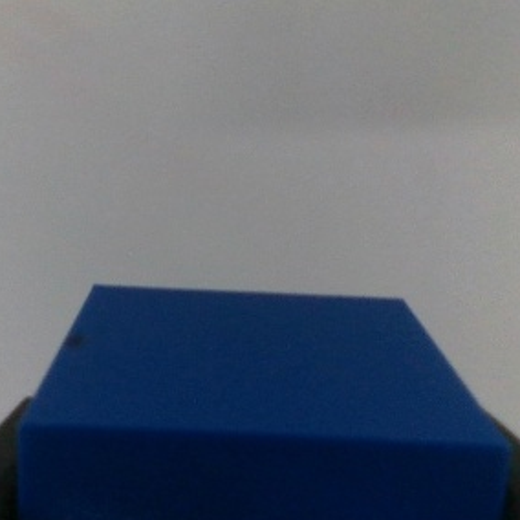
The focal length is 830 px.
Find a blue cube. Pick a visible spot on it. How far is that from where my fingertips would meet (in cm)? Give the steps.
Where the fingertips would meet: pixel (244, 458), depth ≈ 11.9 cm
Blue cube: pixel (257, 431), depth ≈ 9.6 cm
Ahead = object depth - fingertip depth = 9.6 - 11.9 = -2.3 cm
Right of the fingertips ≈ 0.0 cm
Down from the fingertips ≈ -0.9 cm
Distance = √(ahead² + right² + down²) = √((-2.3)² + 0.0² + (-0.9)²) = 2.5 cm
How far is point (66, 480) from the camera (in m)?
0.094
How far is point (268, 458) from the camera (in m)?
0.096
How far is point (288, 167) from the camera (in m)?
0.226
